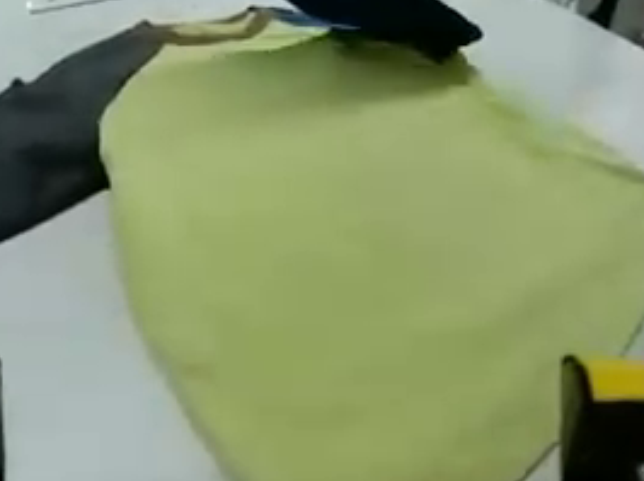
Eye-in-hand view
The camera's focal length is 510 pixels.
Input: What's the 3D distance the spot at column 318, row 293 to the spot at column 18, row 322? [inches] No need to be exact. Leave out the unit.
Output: 5
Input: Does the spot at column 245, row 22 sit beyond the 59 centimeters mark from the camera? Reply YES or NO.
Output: NO
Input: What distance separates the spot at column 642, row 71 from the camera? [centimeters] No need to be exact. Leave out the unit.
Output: 56
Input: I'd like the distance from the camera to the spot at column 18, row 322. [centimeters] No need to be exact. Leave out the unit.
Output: 20
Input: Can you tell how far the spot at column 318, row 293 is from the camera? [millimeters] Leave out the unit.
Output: 238
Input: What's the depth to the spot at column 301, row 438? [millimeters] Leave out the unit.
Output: 185
